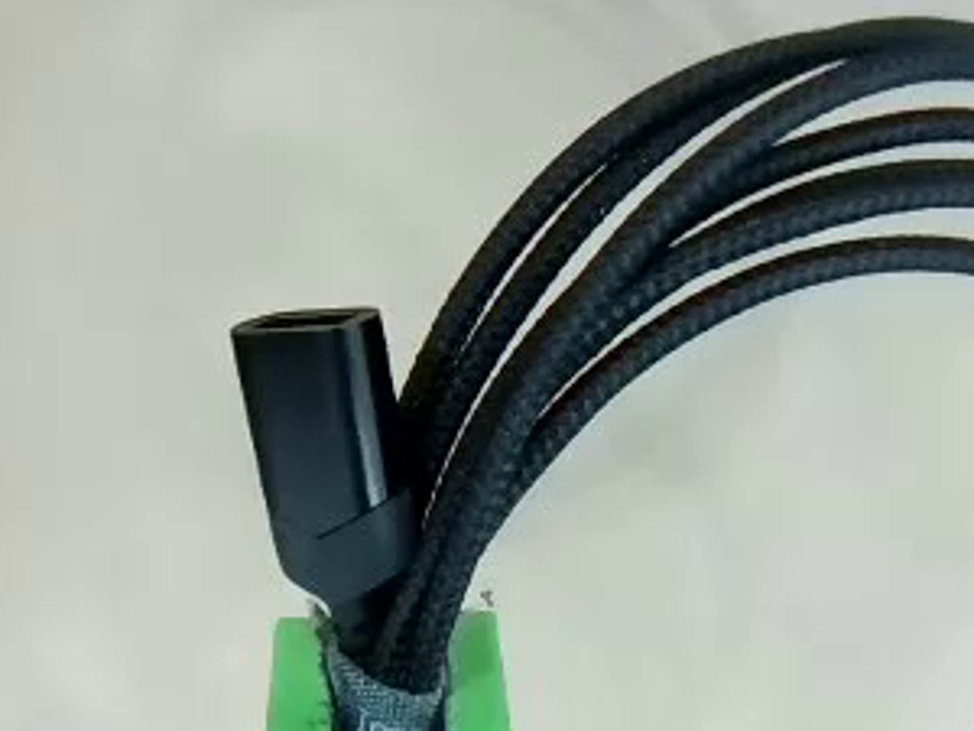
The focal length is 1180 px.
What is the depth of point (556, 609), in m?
0.311
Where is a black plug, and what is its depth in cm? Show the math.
Pixel: (316, 443)
Opposite edges: (302, 311), (363, 617)
Size in pixels = sqrt((363 - 302)**2 + (617 - 311)**2) = 312 px
Actual size ~ 3.6 cm
Depth = focal length * actual size / size in pixels = 1180 * 3.6 / 312 = 13.6 cm
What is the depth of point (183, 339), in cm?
29.3
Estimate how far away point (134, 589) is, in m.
0.320
